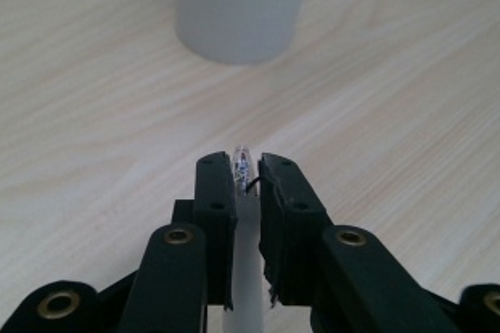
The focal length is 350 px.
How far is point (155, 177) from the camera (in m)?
0.174
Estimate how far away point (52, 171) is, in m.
0.173
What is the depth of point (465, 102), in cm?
21.7
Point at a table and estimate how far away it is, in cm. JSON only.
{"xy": [18, 118], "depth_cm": 19.1}
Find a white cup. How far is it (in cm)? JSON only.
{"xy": [238, 13], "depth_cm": 19.8}
